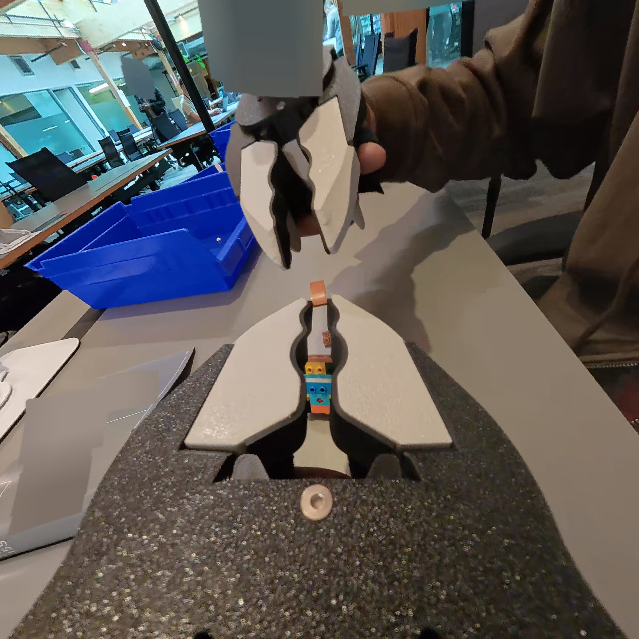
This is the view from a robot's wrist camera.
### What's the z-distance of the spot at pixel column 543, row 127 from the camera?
26.3 centimetres.

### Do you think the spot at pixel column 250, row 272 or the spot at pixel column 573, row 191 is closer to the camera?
The spot at pixel column 250, row 272.

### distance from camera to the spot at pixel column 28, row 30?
456.8 centimetres.

